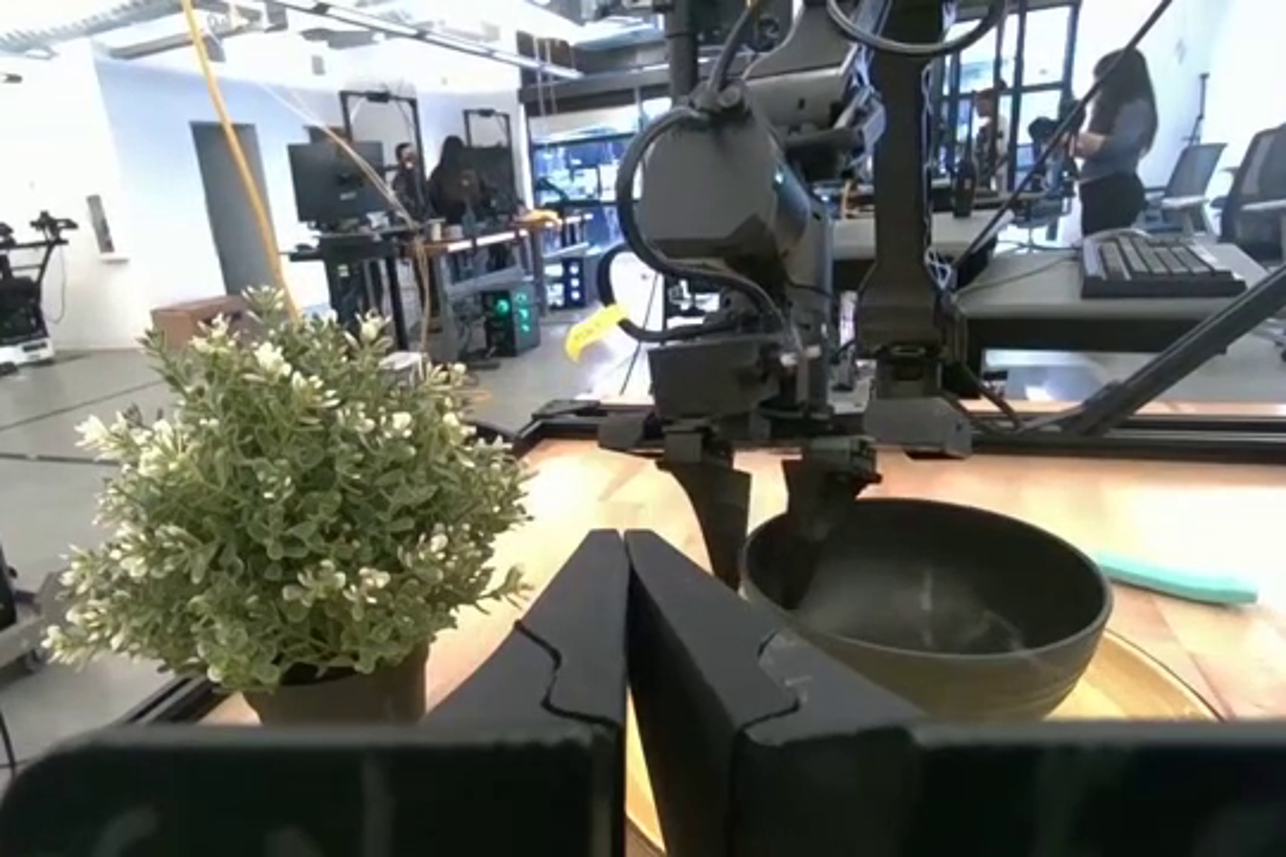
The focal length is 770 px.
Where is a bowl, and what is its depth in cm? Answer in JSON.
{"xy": [949, 598], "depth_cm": 36.4}
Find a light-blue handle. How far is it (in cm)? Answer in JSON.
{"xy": [1194, 584], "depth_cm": 42.2}
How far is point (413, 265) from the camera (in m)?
4.587
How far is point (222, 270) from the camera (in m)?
5.702
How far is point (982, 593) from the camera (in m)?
0.355
